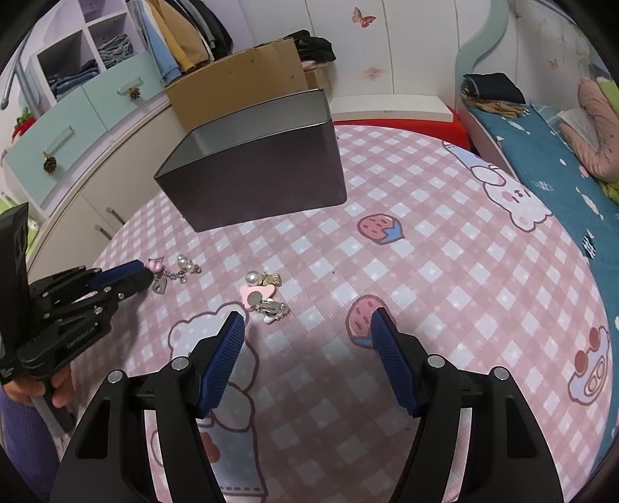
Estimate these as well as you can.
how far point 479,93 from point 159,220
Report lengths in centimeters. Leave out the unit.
131.6

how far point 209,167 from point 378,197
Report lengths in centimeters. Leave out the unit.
12.8

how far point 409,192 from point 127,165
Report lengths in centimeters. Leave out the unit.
84.6

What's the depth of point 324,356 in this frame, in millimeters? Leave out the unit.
119

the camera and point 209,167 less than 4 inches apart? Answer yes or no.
No.

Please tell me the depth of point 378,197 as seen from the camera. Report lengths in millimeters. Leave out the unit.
176

